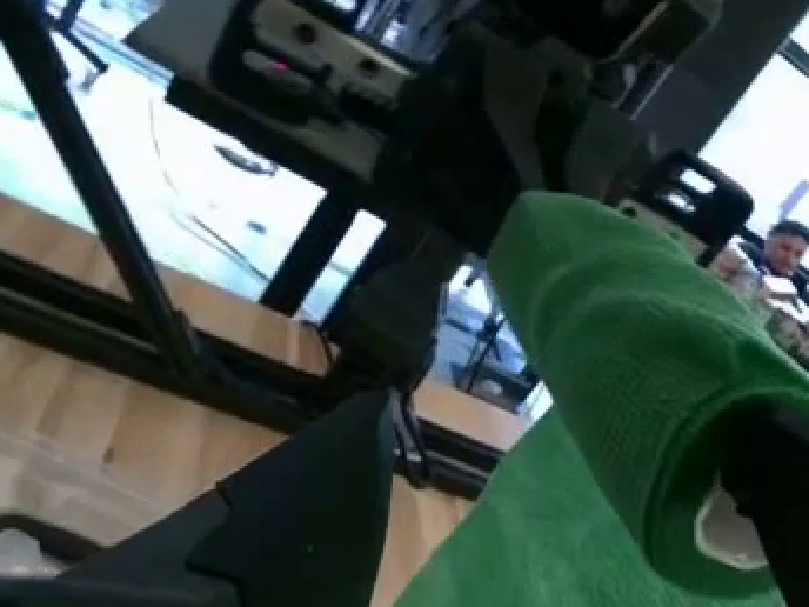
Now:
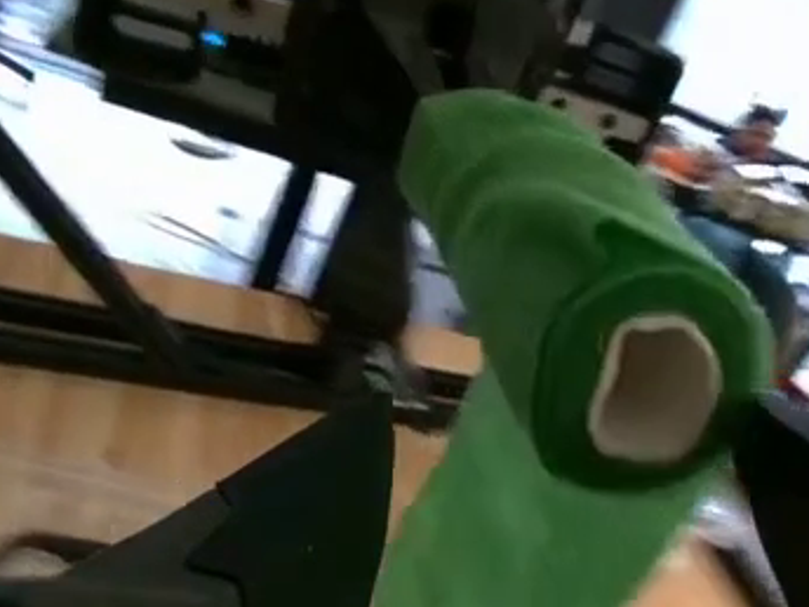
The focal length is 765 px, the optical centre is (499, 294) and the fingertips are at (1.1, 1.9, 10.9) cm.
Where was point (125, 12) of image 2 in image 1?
[257, 49]
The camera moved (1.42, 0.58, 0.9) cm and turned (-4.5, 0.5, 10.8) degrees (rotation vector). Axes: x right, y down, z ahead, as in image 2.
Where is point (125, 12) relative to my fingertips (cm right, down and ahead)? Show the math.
Same point in image 1: (257, 49)
Lens distortion: small
Corrected for the turn = (257, 49) rotated by (4.5, -0.5, -10.8) degrees = (194, 33)
Shift in x = 194 - 125 = 69 px
Pixels from centre = 194 - 499 = -305 px
Depth = (focal length · move right - pixels from centre · move ahead) / shift = (765 · 1.42 - (-305) · 0.9) / 69 = (1086.3 - (-274.5)) / 69 = 1360.8 / 69 = 19.7 cm
Right of the camera = (x - centre x) · depth / focal length = (125 - 499) · 19.7 / 765 = -9.6 cm
Down from the camera = (y - centre y) · depth / focal length = (12 - 294) · 19.7 / 765 = -7.3 cm
Offset = (right, down, depth) - fingertips = (-9.6, -7.3, 19.7) - (1.1, 1.9, 10.9) = (-10.7, -9.2, 8.8) cm
Between the fingers? no
